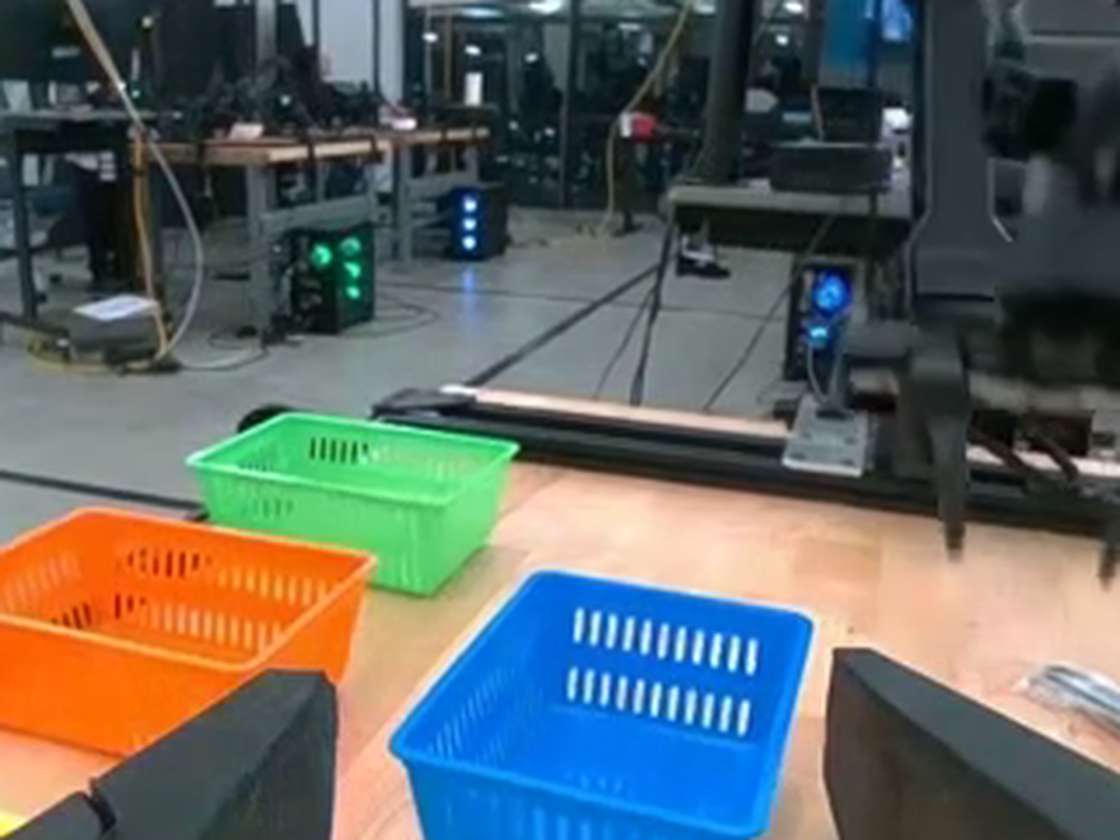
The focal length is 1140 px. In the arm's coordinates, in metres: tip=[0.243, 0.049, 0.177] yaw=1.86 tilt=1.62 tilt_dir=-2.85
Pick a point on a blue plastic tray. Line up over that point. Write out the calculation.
Blue plastic tray: pixel (589, 743)
Spot straight below the gripper: below the image
Offset right in the image ~ 0.040 m
Offset up in the image ~ 0.298 m
Image right, in the arm's axes = (cos(yaw), sin(yaw)) = (cos(1.86), sin(1.86)) = (-0.285, 0.958)
Image up, in the arm's axes = (-sin(yaw), cos(yaw)) = (-0.958, -0.285)
Move = offset right * image right + offset up * image up = 0.040 * (-0.285, 0.958) + 0.298 * (-0.958, -0.285) = (-0.297, -0.047) m
Target = tip + move = (0.243, 0.049) + (-0.297, -0.047) = (-0.054, 0.002) m
Distance to move = sqrt((-0.297)**2 + (-0.047)**2) = 0.301 m
Lined up already (within 0.02 m)? 0.301 >= 0.02, so no
